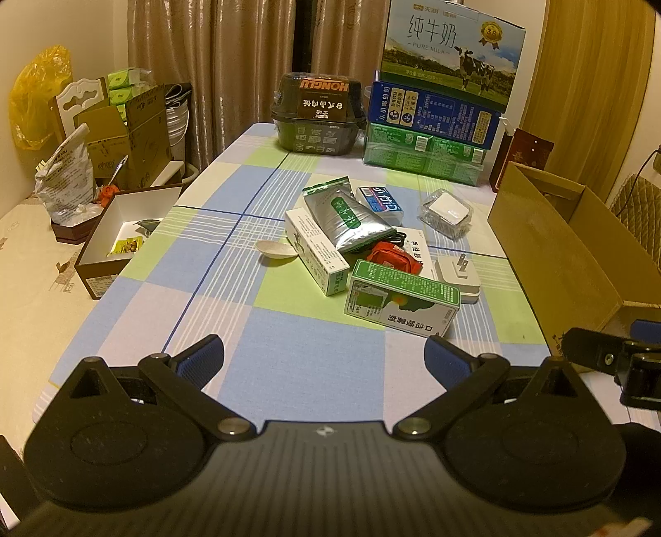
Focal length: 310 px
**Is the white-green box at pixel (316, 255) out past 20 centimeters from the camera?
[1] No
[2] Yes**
2

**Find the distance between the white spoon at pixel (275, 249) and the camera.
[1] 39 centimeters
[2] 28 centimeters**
1

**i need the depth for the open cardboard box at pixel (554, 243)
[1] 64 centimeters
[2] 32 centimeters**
2

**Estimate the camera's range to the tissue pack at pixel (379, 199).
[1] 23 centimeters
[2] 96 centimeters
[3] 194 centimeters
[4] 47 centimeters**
4

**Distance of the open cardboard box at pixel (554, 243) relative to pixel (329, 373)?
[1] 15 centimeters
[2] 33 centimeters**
2

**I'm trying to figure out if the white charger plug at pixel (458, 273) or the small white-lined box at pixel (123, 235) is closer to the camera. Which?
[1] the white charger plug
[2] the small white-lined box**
1

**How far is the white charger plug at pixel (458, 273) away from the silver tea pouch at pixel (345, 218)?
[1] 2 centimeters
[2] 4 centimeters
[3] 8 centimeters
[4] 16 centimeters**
4

